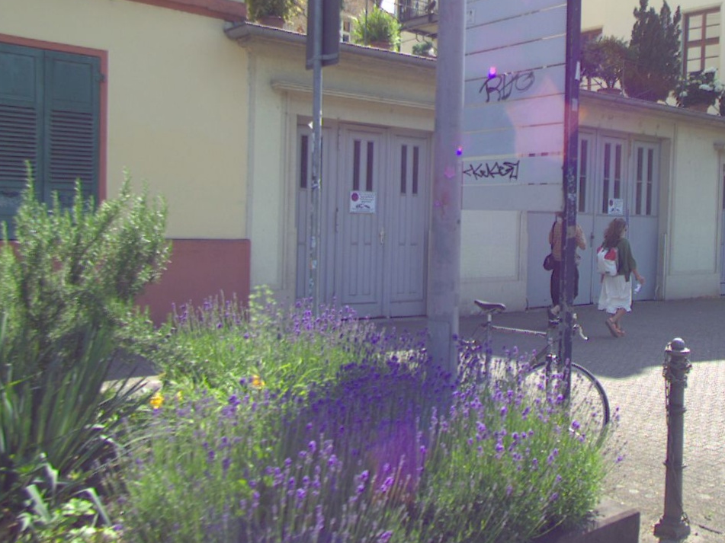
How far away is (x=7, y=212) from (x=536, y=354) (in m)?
5.91

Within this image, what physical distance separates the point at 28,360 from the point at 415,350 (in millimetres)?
3974

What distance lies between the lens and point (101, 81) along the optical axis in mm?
8676

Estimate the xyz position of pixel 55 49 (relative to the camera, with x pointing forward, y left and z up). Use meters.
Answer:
(8.36, 3.31, 2.32)

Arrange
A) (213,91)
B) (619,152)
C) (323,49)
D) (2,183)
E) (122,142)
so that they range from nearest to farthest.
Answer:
(323,49)
(2,183)
(122,142)
(213,91)
(619,152)

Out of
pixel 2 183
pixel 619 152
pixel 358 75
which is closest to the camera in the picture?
pixel 2 183

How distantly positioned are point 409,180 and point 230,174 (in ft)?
9.71

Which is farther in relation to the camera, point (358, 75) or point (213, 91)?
point (358, 75)

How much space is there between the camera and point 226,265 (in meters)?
9.65

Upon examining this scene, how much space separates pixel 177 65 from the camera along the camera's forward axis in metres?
9.15

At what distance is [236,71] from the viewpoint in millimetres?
9613

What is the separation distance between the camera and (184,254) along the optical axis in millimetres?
9330

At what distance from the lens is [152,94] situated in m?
9.02

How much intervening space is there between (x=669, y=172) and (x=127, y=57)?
414 inches

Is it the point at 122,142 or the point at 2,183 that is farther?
the point at 122,142

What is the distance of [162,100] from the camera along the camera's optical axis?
9.07m

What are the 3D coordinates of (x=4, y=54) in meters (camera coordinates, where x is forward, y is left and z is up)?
(8.04, 3.69, 2.18)

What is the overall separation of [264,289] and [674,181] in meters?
8.93

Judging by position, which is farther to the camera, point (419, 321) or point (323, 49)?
point (419, 321)

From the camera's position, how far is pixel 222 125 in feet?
31.3

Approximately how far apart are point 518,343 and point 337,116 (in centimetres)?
387

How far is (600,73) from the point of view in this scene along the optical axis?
14.3 metres

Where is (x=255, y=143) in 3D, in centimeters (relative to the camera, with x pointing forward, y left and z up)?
(958, 133, 156)
